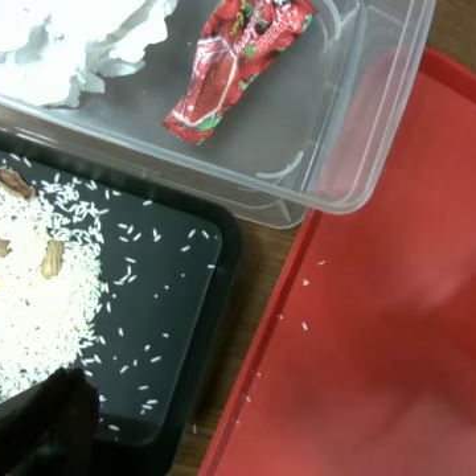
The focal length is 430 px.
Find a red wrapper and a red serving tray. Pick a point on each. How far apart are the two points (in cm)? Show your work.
Red wrapper: at (253, 28), depth ≈ 29.0 cm
Red serving tray: at (414, 299), depth ≈ 34.7 cm
Offset across the image ≈ 22.8 cm
Depth offset = 34.7 − 29.0 = 5.7 cm
Straight-line distance = √(offset across the image² + depth offset²) = √(22.8² + 5.7²) = 23.5 cm
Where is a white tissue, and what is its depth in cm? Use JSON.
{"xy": [32, 50], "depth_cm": 25.2}
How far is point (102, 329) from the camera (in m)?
0.284
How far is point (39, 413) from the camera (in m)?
0.076
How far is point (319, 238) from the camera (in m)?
0.323
